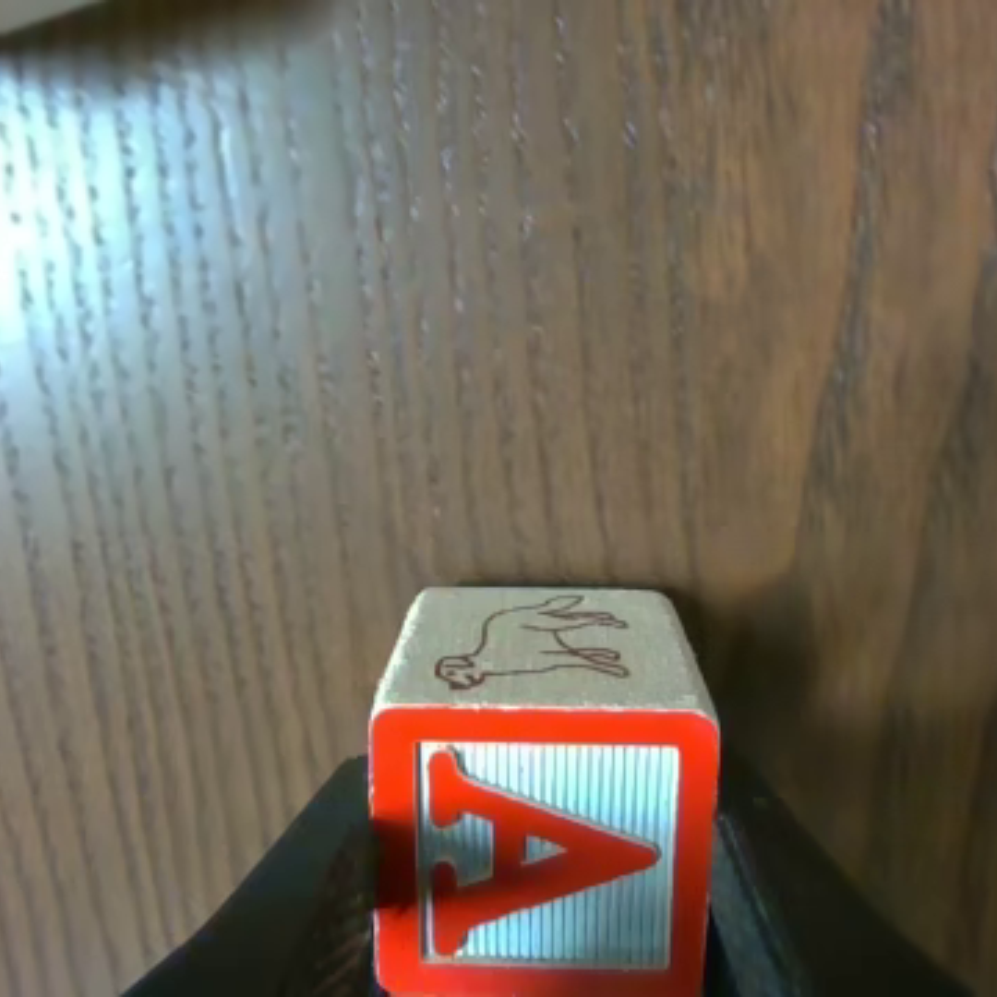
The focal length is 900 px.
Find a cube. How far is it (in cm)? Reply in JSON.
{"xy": [544, 729], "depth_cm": 7.4}
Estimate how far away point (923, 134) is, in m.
0.10
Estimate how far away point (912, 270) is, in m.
0.10
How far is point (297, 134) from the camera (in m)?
0.10
